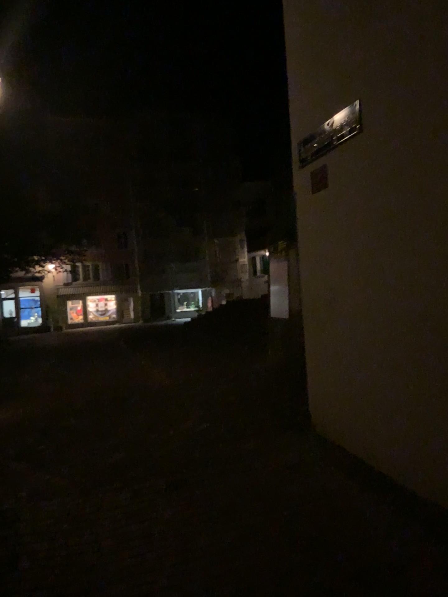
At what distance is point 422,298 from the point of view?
2777 millimetres

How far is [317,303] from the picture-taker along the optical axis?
3.90 meters

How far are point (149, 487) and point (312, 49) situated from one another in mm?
3483

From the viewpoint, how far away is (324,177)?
3697 mm

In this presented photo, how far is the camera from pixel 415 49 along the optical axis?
2.66 meters

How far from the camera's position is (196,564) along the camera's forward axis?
269cm

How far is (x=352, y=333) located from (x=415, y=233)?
3.09 feet

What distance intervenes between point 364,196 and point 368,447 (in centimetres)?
168

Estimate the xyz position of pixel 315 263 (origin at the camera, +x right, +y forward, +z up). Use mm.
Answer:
(717, 3895, 222)

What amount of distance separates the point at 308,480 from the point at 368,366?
3.15 feet

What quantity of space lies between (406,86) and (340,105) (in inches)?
27.1

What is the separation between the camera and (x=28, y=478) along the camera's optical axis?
3.99 metres

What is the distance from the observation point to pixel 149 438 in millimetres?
4809

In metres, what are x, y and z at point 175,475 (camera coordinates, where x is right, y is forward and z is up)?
(-0.37, 3.86, -1.42)

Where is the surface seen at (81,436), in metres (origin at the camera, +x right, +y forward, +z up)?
(-1.41, 4.97, -1.44)

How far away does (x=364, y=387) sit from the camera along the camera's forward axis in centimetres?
338

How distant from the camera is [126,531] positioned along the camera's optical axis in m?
3.09
